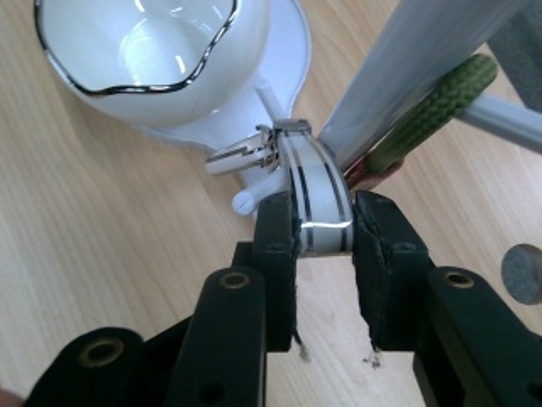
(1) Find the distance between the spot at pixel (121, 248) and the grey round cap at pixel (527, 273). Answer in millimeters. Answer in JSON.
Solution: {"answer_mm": 320}
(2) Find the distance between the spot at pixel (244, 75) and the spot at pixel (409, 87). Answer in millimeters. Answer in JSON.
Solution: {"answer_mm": 142}
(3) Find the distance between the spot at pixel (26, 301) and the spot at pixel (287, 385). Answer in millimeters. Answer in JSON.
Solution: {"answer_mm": 181}
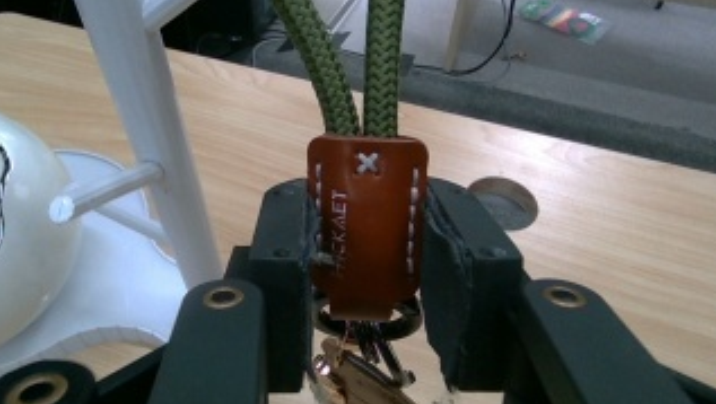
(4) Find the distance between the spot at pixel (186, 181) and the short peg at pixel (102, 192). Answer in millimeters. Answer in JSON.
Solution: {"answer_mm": 47}
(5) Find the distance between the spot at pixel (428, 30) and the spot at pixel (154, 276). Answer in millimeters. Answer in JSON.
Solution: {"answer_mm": 1513}
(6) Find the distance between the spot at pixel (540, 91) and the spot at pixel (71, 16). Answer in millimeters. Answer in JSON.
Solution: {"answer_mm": 1333}
